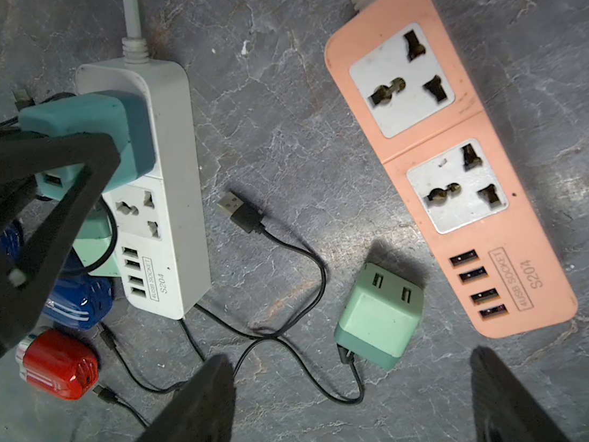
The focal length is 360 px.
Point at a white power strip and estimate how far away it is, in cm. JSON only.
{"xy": [159, 214], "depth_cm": 22.2}
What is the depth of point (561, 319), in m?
0.17
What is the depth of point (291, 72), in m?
0.20
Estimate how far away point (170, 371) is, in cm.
33.4
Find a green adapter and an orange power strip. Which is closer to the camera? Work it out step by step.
Green adapter: at (380, 319), depth ≈ 20.5 cm
Orange power strip: at (394, 64), depth ≈ 14.9 cm
Comparison: 14.9 < 20.5
Answer: orange power strip
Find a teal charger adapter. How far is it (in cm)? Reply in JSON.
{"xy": [112, 111], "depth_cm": 17.8}
